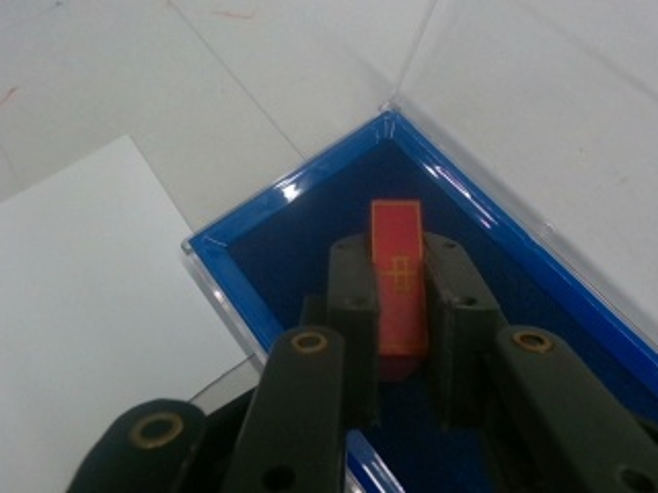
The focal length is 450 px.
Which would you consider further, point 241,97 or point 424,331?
point 241,97

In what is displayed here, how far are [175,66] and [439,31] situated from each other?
115 mm

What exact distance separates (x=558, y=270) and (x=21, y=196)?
7.38 inches

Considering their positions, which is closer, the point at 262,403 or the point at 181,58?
the point at 262,403

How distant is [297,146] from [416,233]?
9.0 cm

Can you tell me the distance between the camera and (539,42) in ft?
0.607

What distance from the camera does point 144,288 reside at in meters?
0.152

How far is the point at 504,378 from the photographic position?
0.210ft

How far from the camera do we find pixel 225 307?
132mm

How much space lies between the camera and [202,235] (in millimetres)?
139

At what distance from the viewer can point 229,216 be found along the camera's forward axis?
14.1 centimetres

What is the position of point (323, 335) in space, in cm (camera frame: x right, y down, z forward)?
(-0.1, 1.5, 7.3)

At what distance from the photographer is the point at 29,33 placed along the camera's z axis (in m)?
0.207

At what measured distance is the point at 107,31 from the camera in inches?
8.08

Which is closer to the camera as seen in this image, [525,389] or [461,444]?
[525,389]

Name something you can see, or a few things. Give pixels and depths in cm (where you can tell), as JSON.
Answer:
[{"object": "blue-lined clear box", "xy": [535, 272]}, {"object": "small red block", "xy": [397, 272], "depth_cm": 9.1}]

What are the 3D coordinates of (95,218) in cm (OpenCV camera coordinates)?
(-8.4, -1.0, 16.5)

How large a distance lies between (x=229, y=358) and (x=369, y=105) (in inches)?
4.29
